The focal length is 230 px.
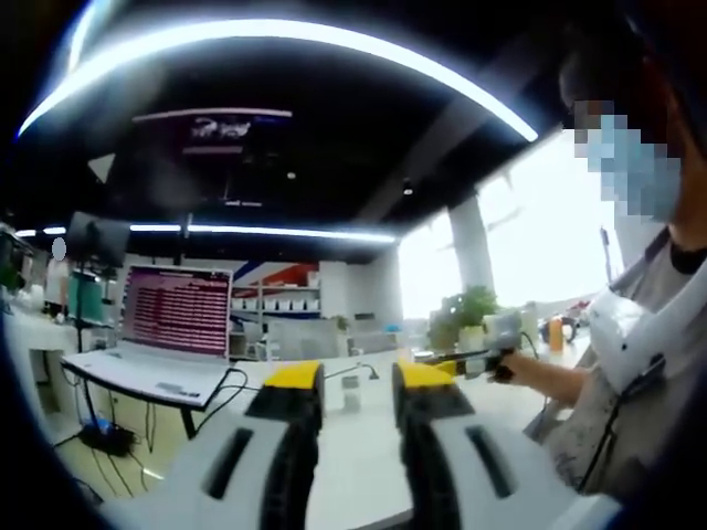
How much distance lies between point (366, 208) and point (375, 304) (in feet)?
9.544

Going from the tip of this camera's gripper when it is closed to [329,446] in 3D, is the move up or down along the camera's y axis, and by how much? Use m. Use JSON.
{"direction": "down", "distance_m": 0.269}

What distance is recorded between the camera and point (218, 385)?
0.315m

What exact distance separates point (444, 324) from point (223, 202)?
1.232m

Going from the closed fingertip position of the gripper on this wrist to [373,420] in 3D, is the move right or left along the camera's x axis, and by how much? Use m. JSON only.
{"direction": "right", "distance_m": 0.036}

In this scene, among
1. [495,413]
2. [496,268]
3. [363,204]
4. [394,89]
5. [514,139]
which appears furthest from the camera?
[363,204]

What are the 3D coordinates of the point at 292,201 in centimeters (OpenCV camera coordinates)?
(-104.7, -96.0, 344.1)

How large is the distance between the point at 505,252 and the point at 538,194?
86.6cm

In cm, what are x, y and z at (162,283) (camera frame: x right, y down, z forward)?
(-51.7, 5.5, 44.3)

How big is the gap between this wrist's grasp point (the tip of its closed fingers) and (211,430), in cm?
43.3

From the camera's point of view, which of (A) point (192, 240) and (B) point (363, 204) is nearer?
(B) point (363, 204)

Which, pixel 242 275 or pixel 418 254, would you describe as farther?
pixel 242 275

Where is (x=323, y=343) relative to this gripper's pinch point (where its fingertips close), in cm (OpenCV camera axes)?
(-27.0, 57.7, 155.5)

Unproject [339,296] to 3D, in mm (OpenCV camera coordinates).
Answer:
(-468, 845, 5649)

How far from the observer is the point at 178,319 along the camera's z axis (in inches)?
16.72

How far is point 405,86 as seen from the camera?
1608mm

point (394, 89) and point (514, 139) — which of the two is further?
point (514, 139)

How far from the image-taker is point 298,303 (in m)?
5.253

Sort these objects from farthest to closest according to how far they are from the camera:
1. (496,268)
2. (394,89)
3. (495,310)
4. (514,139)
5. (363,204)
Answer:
(363,204)
(496,268)
(514,139)
(394,89)
(495,310)

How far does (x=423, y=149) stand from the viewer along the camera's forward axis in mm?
2455

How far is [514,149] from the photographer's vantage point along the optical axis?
2204 millimetres

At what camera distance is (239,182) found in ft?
1.663

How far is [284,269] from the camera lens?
5497 millimetres

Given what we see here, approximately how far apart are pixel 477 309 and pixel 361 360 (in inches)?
27.24

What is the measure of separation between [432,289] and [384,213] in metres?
1.589

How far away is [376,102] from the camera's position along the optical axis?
71.11 inches

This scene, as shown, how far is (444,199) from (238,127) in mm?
3522
